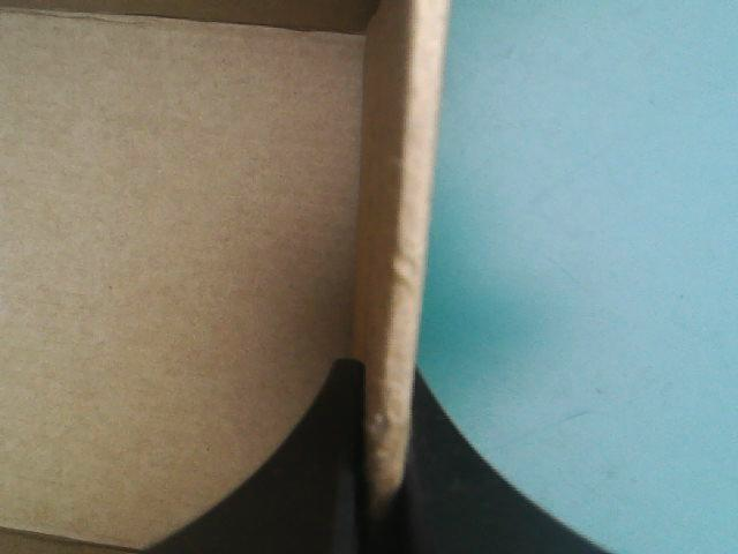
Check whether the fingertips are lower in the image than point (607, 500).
no
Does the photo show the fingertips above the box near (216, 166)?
no
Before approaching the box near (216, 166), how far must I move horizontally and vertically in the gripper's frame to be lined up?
left 49 millimetres and up 35 millimetres
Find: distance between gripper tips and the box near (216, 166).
95 millimetres
